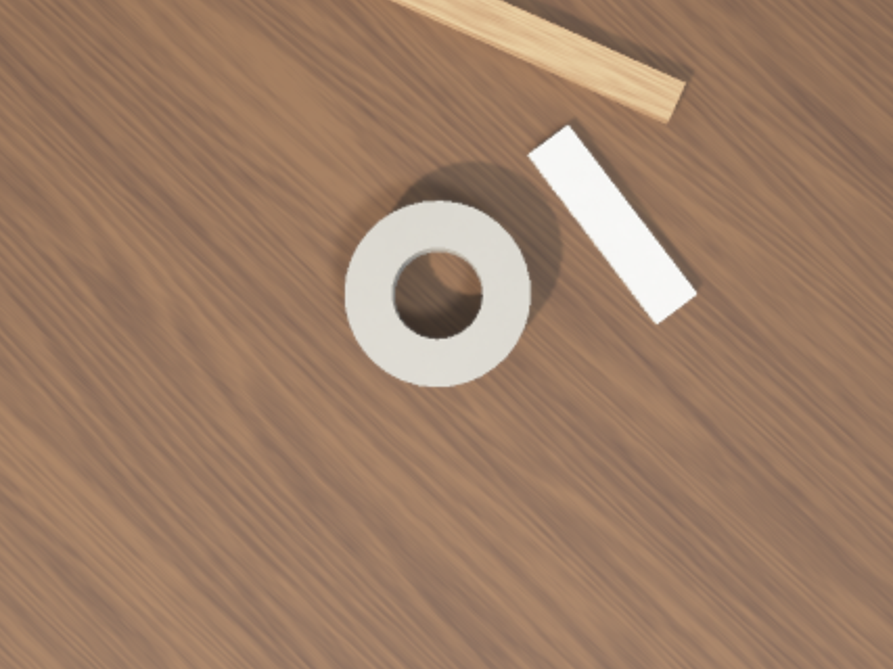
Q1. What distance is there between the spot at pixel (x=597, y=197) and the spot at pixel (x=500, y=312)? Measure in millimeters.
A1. 57

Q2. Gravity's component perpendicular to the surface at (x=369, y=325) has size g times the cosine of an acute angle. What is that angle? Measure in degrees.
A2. 0

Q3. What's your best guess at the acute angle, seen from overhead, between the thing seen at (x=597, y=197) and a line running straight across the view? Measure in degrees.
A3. 53

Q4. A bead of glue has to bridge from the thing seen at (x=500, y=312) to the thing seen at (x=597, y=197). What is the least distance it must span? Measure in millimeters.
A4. 24

